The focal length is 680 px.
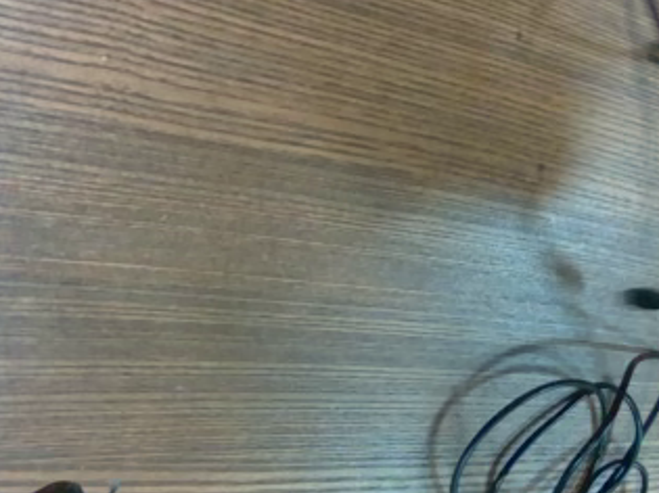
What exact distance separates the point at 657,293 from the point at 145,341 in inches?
9.52

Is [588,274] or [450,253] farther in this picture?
[588,274]

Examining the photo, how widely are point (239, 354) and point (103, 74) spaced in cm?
10.5

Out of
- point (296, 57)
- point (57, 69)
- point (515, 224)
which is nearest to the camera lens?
point (57, 69)

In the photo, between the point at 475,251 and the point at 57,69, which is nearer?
the point at 57,69

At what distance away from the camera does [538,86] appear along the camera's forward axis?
0.903 feet

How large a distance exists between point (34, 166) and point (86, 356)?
6.4cm

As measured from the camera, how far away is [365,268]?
26.6cm

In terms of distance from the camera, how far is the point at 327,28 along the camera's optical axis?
0.243 meters

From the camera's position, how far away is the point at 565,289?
0.992 ft

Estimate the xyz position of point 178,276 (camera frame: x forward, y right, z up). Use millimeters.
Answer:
(244, -51, -11)

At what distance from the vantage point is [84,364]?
0.787 ft

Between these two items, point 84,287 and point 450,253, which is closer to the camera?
point 84,287

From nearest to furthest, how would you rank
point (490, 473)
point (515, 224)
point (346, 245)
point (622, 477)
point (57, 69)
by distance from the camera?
1. point (57, 69)
2. point (346, 245)
3. point (515, 224)
4. point (490, 473)
5. point (622, 477)

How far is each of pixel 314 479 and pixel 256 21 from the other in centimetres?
17.7

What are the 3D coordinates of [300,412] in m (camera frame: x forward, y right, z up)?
(0.270, -0.011, -0.066)

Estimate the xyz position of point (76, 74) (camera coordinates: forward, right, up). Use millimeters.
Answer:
(221, -76, 52)

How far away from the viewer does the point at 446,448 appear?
0.981 ft

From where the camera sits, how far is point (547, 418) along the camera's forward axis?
31.5cm

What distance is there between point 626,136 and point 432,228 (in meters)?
0.105

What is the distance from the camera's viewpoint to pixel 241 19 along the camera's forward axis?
0.765 feet

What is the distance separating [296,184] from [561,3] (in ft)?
0.434

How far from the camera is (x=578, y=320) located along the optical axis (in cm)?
30.9
